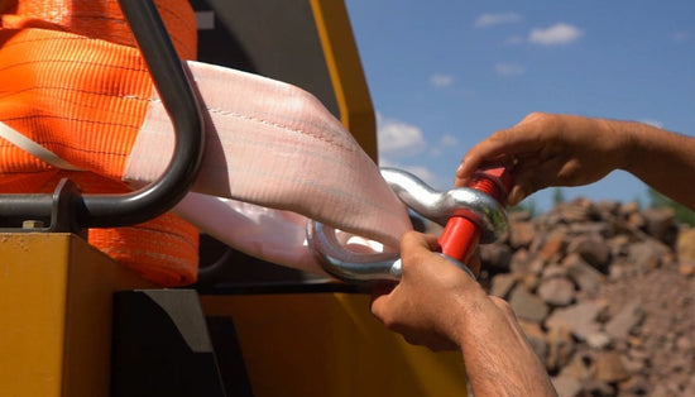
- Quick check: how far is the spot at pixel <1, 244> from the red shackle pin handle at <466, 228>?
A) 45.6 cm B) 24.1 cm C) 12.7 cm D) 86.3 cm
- A
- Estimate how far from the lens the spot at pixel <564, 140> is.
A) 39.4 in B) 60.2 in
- B
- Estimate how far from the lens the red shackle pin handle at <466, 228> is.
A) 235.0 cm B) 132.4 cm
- B
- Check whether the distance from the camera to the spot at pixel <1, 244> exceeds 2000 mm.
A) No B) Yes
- A
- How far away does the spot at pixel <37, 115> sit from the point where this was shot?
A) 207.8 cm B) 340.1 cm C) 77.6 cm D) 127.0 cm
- D
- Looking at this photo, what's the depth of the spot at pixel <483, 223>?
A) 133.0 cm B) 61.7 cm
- A
